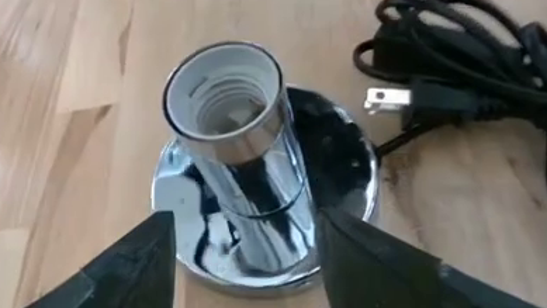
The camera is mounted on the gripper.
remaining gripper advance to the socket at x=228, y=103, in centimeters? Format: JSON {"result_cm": 4}
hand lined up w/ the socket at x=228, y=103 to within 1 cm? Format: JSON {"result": false}
